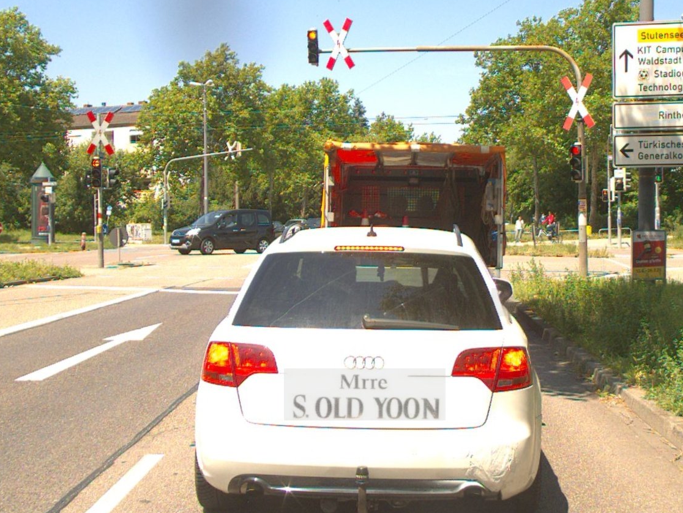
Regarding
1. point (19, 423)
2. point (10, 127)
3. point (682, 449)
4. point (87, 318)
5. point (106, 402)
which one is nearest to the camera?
point (682, 449)

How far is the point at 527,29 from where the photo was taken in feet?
226

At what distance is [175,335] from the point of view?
12.8m

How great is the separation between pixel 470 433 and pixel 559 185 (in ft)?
236

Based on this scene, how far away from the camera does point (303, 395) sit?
4.36 m

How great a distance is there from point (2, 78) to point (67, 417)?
6856 centimetres

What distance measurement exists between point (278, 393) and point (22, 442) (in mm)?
3176

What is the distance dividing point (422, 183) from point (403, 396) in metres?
10.7

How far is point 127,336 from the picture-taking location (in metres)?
12.6

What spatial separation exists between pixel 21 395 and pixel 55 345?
342 cm

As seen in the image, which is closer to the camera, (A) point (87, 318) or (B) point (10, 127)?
(A) point (87, 318)

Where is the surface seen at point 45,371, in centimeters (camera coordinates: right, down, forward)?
(-289, 106, 985)

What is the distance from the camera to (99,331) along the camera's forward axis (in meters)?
13.5

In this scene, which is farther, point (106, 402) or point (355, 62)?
point (355, 62)

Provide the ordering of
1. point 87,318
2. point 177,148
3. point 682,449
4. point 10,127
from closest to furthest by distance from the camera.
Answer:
point 682,449 → point 87,318 → point 10,127 → point 177,148

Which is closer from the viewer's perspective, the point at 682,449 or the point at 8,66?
the point at 682,449

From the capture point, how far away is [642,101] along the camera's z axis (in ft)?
59.7

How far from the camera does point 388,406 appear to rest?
458 cm

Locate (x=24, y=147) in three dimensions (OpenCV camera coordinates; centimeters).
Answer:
(-2184, -716, 6889)

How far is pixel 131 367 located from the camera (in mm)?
10008

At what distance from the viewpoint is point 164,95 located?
7831cm

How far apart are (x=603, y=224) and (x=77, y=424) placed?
62551mm

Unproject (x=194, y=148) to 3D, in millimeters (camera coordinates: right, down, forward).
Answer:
(-11170, -7846, 75477)
